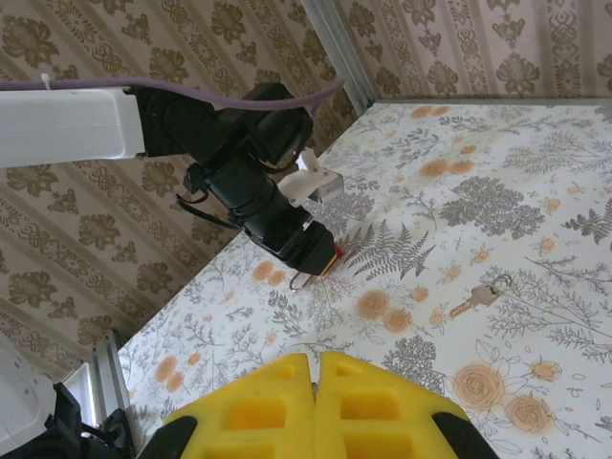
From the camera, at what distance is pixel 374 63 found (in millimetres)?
786

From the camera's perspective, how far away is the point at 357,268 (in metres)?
0.494

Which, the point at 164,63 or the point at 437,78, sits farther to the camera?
the point at 437,78

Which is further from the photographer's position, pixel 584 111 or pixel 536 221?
pixel 584 111

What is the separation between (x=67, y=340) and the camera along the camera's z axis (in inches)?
26.74

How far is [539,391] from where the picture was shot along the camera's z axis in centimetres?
29.5

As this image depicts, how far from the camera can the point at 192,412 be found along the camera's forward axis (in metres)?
0.065

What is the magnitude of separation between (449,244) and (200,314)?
396mm

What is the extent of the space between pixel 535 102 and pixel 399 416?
0.620 m

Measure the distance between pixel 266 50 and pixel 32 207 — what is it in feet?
1.642

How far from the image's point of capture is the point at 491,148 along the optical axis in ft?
1.701

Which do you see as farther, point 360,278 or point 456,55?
point 456,55

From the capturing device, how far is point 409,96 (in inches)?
30.85

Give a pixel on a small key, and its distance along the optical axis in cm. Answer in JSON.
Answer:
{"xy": [481, 295], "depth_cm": 37.4}

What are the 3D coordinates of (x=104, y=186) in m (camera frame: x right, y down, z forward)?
(-0.355, -0.074, 0.645)

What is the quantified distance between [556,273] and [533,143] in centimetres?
21.2

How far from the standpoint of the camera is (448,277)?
412 millimetres

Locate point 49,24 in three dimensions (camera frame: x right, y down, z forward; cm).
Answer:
(-38.4, -30.3, 54.7)
